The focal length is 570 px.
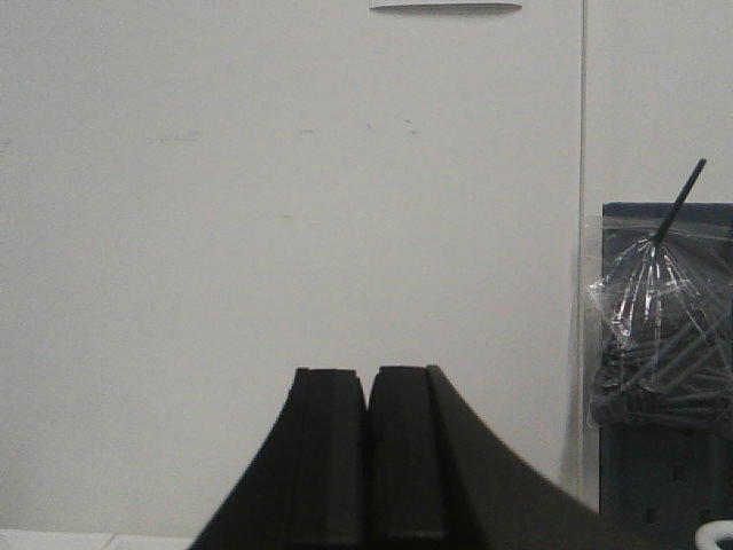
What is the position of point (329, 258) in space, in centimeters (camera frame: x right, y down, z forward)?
(-5.5, -0.1, 78.7)

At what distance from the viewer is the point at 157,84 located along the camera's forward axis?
78.9 cm

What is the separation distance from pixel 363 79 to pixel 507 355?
430 millimetres

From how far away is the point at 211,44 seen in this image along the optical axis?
78.5 cm

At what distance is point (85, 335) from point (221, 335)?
0.638 ft

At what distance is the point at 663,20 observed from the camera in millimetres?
767

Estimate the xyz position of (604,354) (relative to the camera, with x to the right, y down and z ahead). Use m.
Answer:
(0.289, 0.117, 0.697)

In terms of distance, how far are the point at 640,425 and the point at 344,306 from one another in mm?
417

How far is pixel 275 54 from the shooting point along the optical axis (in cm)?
78.3

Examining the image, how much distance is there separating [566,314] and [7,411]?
799 mm

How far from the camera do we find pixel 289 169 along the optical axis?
0.787 metres

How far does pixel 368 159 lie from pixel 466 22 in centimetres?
23.0

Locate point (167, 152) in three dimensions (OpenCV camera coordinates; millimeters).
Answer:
(-281, -149, 792)

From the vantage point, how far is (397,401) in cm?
9.7

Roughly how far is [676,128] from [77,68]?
825mm

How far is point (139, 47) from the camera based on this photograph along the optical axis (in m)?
0.788

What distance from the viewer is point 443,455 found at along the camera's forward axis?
83mm

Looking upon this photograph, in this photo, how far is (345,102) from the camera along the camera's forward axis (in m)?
0.782
